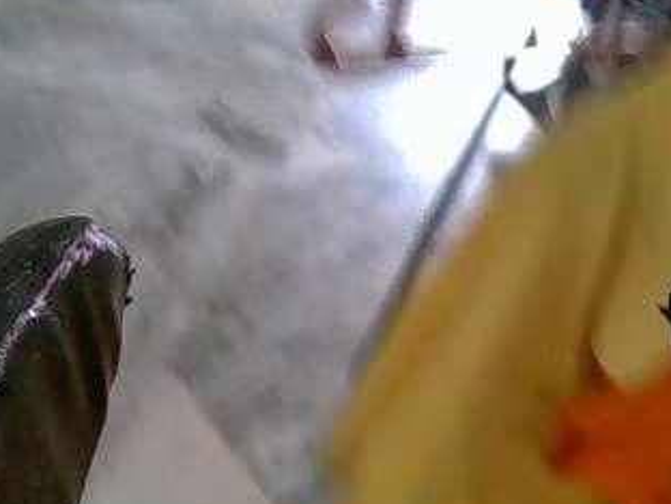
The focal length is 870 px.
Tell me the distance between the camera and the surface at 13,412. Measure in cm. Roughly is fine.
7
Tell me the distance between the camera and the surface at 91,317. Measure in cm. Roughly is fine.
9
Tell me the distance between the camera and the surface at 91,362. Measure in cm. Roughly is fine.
9
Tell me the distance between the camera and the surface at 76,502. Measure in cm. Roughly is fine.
9
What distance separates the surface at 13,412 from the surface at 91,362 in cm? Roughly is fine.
2
